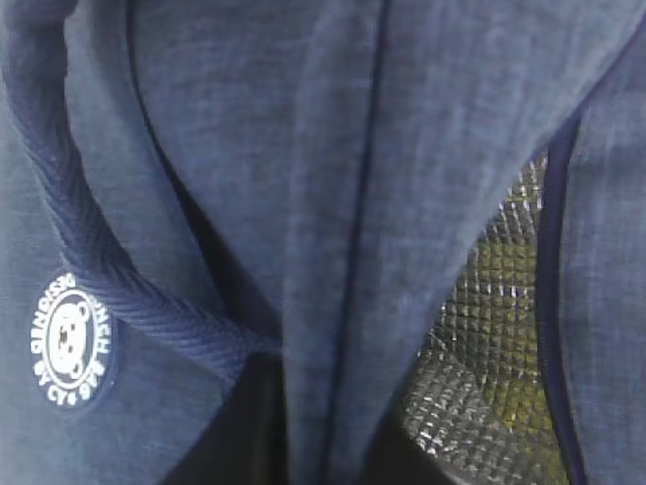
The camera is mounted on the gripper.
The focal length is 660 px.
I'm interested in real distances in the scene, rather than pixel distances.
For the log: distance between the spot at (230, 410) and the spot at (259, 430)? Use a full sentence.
The estimated distance from the spot at (259, 430) to the spot at (230, 410) is 0.008 metres.
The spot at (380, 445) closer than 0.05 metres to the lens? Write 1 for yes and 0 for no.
0
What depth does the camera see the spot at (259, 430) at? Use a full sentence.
The photo places the spot at (259, 430) at a depth of 0.090 metres.
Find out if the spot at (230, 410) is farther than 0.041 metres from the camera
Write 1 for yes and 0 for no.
1
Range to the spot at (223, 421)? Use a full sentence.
The estimated depth of the spot at (223, 421) from the camera is 0.093 metres.
